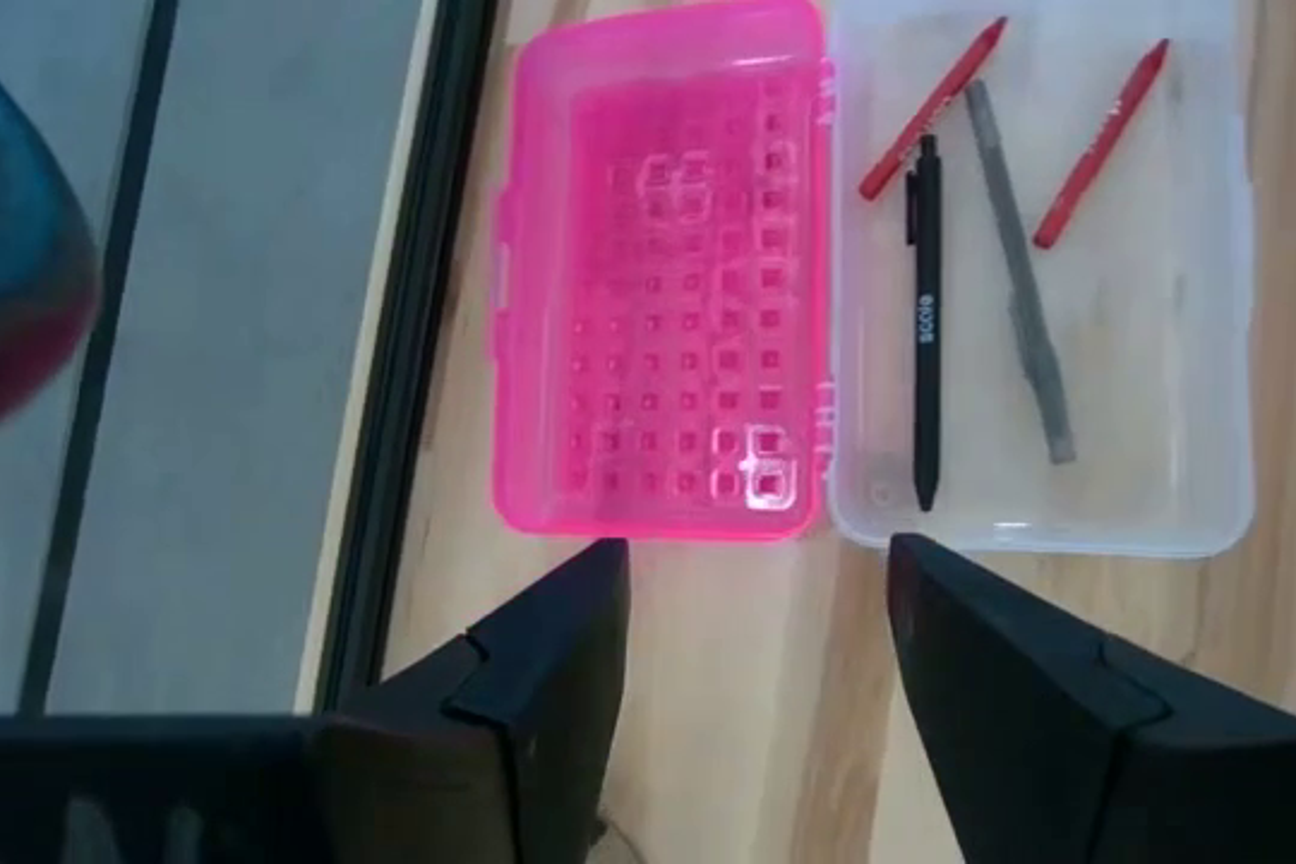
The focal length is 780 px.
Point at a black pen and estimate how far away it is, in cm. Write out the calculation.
Location: (922, 181)
Edges: (925, 135), (925, 509)
Apparent size = 509 - 135 = 374 px
Actual size ≈ 14.7 cm
Distance from the camera = focal length * actual size / apparent size = 780 * 14.7 / 374 = 30.7 cm
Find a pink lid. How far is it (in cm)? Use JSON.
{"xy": [656, 332], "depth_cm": 33.4}
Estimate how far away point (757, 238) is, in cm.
32.6
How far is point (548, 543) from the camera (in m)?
0.343
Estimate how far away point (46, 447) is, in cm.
159.0
